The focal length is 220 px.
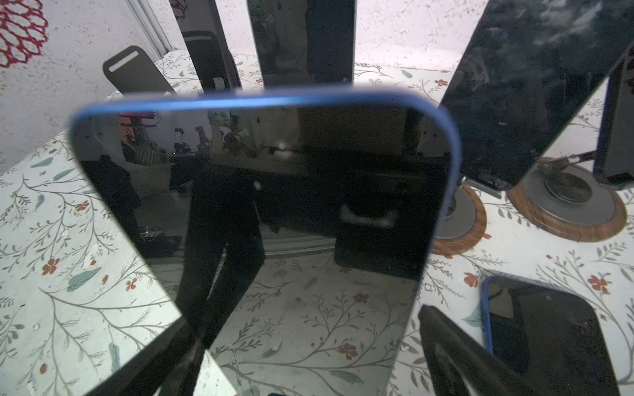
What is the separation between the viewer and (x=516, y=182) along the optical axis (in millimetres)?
158

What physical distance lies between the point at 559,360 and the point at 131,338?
332mm

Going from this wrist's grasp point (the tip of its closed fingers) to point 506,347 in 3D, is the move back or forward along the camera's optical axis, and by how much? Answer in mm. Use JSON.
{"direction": "forward", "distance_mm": 63}

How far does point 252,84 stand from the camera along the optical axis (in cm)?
41.1

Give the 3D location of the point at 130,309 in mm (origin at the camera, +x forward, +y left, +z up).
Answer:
(209, 174, -104)

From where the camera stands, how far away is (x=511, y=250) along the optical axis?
7.93 inches

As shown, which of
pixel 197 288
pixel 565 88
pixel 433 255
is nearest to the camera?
pixel 197 288

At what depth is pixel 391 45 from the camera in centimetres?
41.1

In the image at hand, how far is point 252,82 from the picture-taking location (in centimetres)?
41.7

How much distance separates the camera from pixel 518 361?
6.00 inches

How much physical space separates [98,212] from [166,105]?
1.155 feet

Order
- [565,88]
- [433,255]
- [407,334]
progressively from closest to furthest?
[565,88] → [407,334] → [433,255]

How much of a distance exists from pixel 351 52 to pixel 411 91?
0.792 feet

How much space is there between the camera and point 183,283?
6.1cm

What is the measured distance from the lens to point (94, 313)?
0.689ft

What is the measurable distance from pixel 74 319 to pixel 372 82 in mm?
462

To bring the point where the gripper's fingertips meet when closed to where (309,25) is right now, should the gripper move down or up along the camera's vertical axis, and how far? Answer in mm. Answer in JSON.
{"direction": "up", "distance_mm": 153}

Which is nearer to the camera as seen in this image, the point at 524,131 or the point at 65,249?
the point at 524,131

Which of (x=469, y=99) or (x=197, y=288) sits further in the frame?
(x=469, y=99)

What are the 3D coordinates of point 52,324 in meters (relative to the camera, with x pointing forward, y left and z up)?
(0.209, 0.248, -0.117)

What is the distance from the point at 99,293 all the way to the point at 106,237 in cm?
6.4

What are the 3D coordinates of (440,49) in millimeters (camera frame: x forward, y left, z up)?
(391, -221, 236)

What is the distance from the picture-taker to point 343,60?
0.156 m

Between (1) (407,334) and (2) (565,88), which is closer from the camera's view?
(2) (565,88)

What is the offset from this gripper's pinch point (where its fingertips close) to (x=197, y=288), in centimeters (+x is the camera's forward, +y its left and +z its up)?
(-3.3, 3.2, 2.5)

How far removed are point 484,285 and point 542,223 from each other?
91mm

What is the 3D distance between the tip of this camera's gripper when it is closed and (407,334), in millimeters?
122
